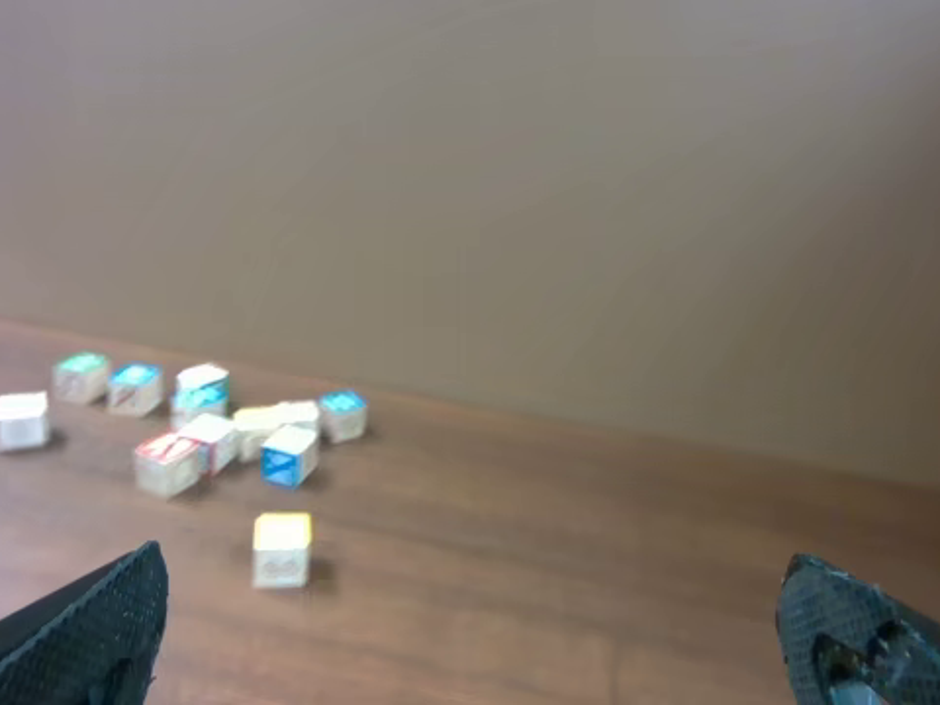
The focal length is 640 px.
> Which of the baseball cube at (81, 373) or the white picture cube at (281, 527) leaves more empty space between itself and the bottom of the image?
The baseball cube
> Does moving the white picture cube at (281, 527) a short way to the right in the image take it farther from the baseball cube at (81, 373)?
Yes
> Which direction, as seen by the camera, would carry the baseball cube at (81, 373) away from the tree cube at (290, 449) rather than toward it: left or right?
Left
